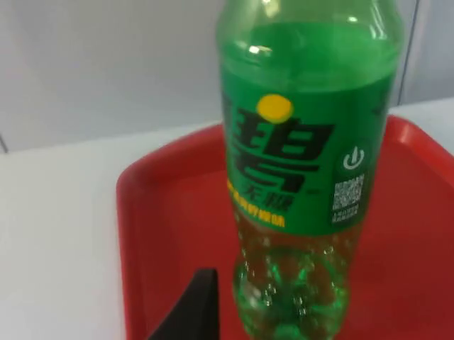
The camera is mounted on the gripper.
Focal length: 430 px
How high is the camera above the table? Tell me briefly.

The camera is at 8.7 in.

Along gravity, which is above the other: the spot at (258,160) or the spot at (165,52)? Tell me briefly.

It's the spot at (258,160).

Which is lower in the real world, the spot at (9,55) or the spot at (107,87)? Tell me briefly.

It's the spot at (107,87).

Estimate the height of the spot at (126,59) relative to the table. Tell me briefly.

It's 2.6 in up.

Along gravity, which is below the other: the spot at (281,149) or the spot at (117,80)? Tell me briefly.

The spot at (117,80) is lower.

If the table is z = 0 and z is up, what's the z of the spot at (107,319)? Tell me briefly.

Its height is 0.0 in.

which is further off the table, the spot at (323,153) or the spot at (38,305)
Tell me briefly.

The spot at (323,153) is higher.

